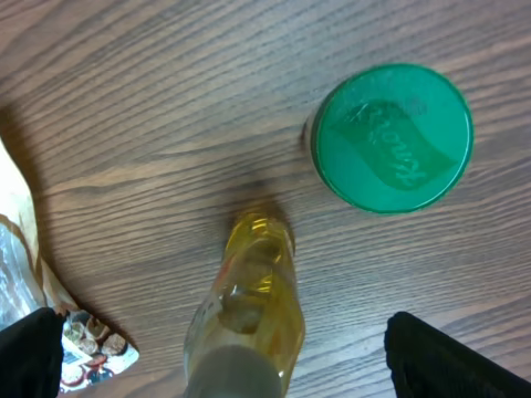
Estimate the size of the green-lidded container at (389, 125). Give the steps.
Actual size ≈ 6.4 cm
Edges: (337, 194), (449, 82)
Apparent size = √((449 − 337)² + (194 − 82)²) = 158 px
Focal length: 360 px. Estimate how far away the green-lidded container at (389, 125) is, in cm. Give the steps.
Distance = focal length × actual size ÷ apparent size = 360 × 6.4 ÷ 158 = 14.6 cm
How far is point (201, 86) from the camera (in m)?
0.242
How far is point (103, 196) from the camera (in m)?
0.264
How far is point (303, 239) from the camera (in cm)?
25.1
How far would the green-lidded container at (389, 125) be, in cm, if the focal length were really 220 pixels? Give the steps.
Distance = focal length × actual size ÷ apparent size = 220 × 6.4 ÷ 158 = 8.9 cm
